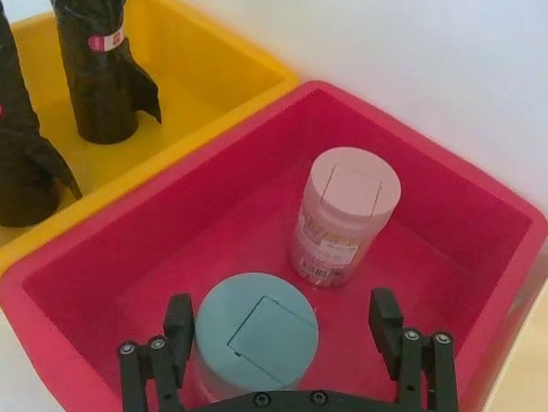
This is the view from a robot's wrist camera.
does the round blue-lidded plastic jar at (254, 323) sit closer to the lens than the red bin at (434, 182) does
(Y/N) Y
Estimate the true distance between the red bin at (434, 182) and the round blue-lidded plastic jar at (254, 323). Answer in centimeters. Roughly 16.9cm.
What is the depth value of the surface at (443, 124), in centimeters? Roughly 27.5cm from the viewpoint.
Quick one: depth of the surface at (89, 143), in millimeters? 319mm.
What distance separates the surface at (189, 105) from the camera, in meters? 0.362m, roughly.
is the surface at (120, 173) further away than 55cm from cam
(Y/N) N
